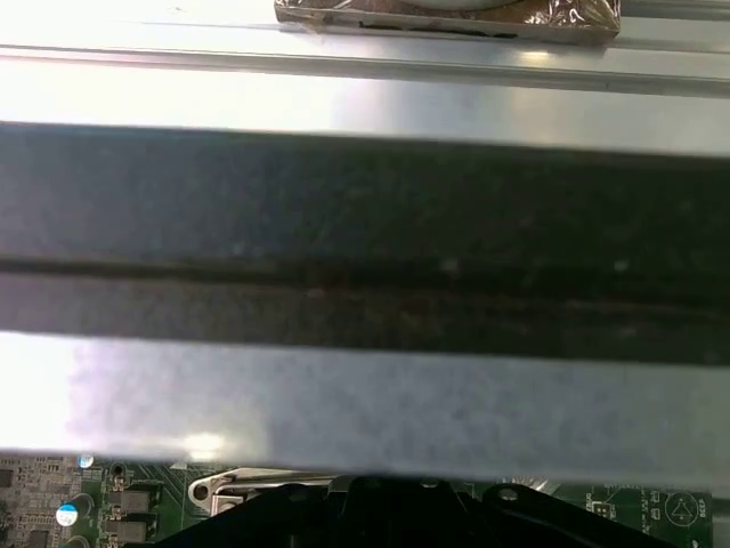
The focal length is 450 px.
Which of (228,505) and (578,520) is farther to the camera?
(228,505)

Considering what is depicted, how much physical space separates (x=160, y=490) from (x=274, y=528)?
0.096 metres

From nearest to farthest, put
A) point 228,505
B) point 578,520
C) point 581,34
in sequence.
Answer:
point 578,520 < point 228,505 < point 581,34

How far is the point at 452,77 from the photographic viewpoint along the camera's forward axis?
0.214 meters

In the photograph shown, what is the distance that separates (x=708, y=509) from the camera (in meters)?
0.167

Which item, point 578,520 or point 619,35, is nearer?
point 578,520

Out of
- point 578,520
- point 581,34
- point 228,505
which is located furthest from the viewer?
point 581,34

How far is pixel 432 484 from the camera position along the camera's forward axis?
114 millimetres

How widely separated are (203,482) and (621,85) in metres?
0.253

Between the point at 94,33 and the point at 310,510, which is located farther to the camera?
the point at 94,33

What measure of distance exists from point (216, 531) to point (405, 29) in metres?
0.214

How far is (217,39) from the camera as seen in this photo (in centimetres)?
21.4

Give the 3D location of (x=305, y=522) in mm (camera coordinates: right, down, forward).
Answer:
(-12, 53, 98)

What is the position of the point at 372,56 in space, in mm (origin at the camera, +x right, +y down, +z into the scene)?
(5, -105, 213)

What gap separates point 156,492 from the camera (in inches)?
6.55

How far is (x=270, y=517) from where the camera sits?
0.319 ft

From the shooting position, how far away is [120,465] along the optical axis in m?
0.168

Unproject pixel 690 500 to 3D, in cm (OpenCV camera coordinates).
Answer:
(12.3, 8.3, 16.7)

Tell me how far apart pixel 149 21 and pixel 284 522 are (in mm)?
230

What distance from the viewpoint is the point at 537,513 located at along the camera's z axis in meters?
0.099

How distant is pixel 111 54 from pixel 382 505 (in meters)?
0.233

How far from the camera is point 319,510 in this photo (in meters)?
0.103

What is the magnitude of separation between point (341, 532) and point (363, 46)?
0.202m
